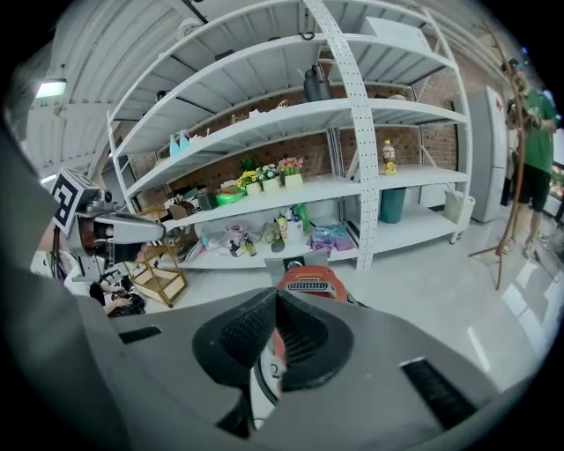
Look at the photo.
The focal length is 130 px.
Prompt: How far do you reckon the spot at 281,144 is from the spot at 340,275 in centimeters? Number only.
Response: 120.3

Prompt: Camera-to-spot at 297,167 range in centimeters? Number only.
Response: 83.0

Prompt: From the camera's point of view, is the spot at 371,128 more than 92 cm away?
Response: No.

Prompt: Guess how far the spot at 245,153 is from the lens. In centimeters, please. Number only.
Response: 119.8

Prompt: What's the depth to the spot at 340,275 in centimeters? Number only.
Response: 86.1

